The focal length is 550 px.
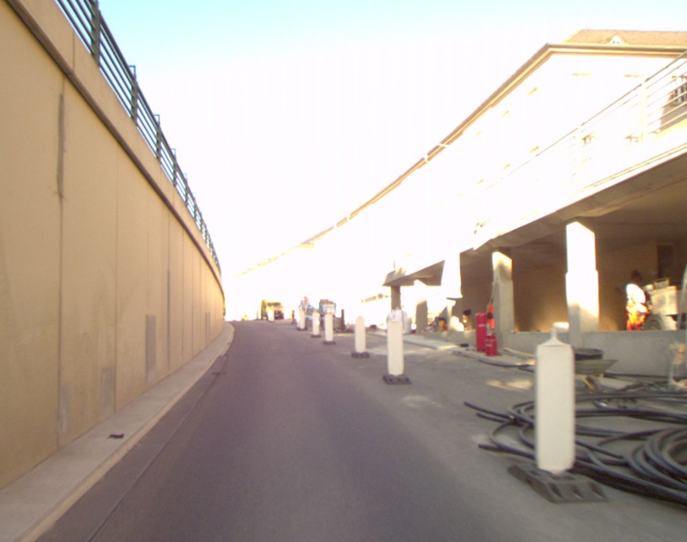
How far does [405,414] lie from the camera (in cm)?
820

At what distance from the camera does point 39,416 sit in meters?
4.84

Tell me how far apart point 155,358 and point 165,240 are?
2.51m

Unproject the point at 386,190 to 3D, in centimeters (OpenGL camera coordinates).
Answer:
(420, 865, -6219)

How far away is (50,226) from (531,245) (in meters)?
14.4

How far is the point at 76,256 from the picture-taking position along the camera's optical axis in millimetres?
5894

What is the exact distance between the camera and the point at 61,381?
213 inches

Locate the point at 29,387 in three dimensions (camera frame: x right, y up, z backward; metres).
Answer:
(-2.86, -1.05, -4.65)

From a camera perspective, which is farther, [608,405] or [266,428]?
[608,405]

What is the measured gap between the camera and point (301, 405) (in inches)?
358

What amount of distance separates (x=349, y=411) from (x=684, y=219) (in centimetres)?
946

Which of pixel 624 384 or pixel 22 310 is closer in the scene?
pixel 22 310

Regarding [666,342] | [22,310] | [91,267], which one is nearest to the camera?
[22,310]

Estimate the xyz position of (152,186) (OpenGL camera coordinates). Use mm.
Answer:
(-3370, 1445, -9379)

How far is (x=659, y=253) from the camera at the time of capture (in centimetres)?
1825

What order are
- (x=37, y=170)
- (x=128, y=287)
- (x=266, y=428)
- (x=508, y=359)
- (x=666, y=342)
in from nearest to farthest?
(x=37, y=170), (x=266, y=428), (x=128, y=287), (x=666, y=342), (x=508, y=359)

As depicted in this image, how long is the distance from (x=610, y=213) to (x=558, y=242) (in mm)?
4329

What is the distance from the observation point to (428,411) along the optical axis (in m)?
8.41

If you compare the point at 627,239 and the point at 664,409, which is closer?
the point at 664,409

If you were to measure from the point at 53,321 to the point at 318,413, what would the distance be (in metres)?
4.32

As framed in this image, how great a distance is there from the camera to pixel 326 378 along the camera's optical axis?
12.4 meters

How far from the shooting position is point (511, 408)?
28.5 ft

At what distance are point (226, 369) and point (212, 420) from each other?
6.24m
